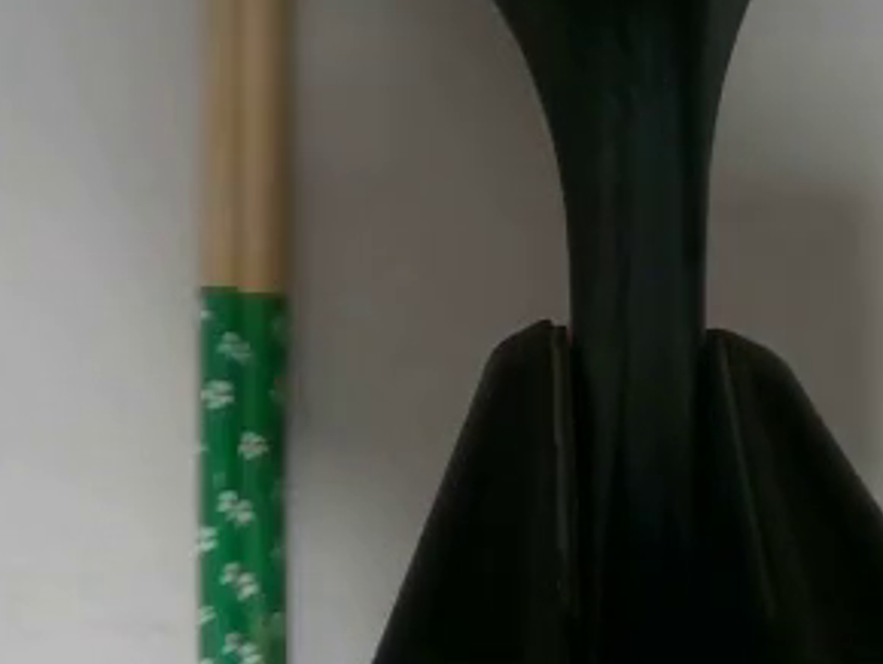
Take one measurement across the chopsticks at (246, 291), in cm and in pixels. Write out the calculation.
Actual span ≈ 1.3 cm
Edge pixels: (202, 291), (284, 292)
Span in the image = sqrt((284 - 202)^2 + (292 - 291)^2) = 82 px
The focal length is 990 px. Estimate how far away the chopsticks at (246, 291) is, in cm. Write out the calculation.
Depth = focal length * actual span / span in the image = 990 * 1.3 / 82 = 15.7 cm
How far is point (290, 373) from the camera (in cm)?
16.8
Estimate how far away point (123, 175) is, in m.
0.171
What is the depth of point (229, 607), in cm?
16.1
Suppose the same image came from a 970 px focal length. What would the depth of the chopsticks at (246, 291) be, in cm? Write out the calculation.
Depth = focal length * actual span / span in the image = 970 * 1.3 / 82 = 15.4 cm
